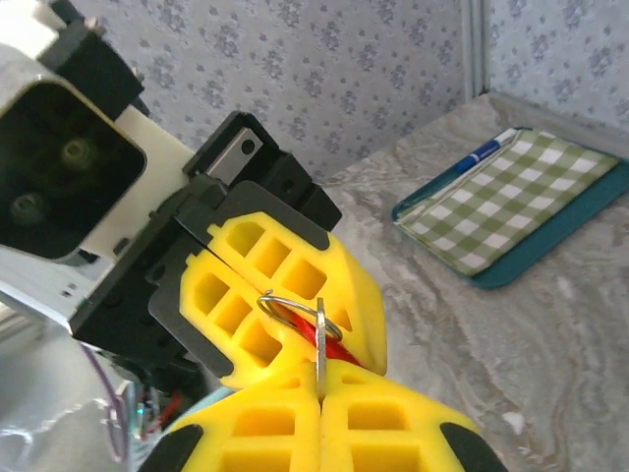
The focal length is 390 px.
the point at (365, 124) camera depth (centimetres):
81.2
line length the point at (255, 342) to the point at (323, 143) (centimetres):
72.6
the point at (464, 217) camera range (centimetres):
58.0
